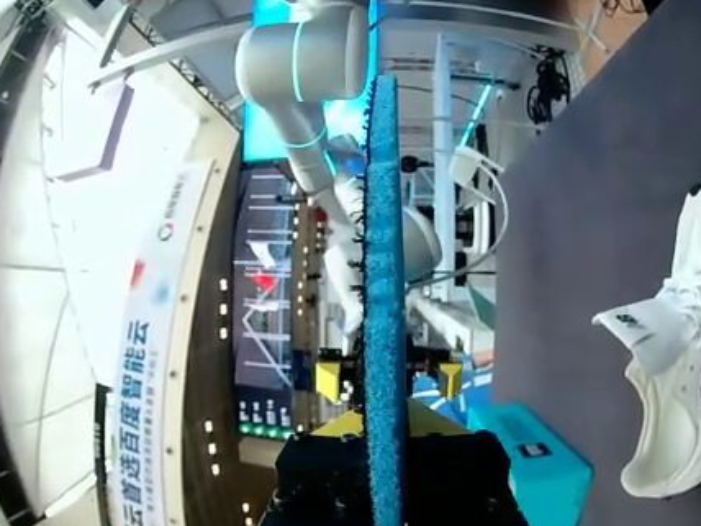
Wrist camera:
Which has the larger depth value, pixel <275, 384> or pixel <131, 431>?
pixel <275, 384>

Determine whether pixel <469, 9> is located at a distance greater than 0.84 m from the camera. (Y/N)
Y.

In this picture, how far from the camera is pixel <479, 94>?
Approximately 3.49 m.

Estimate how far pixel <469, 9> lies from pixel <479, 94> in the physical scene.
Around 2.32 m, point to point.

